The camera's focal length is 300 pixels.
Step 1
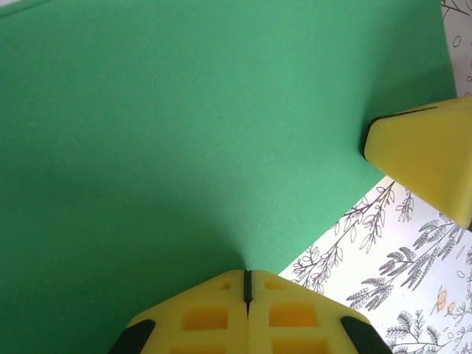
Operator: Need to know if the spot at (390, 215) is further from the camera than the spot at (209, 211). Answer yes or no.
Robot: yes
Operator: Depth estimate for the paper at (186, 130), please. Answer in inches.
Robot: About 2.9in.
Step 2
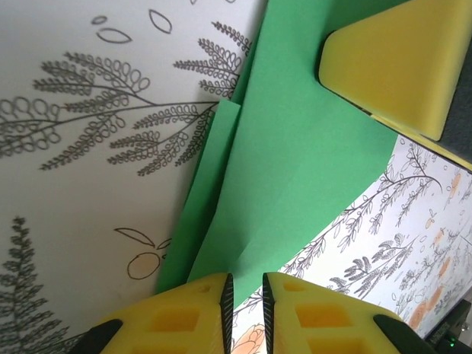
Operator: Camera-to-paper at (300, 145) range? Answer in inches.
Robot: Approximately 3.8in.
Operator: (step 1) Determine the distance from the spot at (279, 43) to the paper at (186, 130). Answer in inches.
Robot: Around 1.4in, point to point.
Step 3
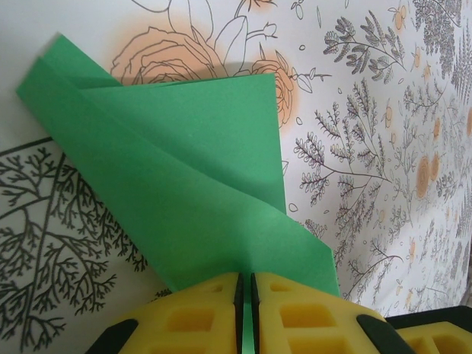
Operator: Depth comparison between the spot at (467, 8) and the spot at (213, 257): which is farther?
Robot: The farther one is the spot at (467, 8).
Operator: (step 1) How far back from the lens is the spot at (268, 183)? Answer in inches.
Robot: 3.6in or so.
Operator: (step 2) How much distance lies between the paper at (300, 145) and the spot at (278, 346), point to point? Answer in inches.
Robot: Best guess: 2.3in.
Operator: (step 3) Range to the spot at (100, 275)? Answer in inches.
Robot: It's 2.9in away.
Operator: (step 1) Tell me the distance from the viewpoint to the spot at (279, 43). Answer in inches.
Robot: It's about 3.3in away.
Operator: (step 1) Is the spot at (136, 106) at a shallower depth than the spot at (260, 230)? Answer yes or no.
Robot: yes
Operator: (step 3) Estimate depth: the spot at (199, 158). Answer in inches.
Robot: 3.5in, roughly.
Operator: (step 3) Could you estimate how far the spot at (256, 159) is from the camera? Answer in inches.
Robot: That's 4.2in.
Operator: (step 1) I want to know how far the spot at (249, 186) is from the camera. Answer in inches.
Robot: Estimated at 3.4in.
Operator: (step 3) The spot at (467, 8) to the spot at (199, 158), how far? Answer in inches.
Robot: They're about 15.5in apart.
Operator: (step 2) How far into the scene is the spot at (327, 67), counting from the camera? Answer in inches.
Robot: Around 3.5in.
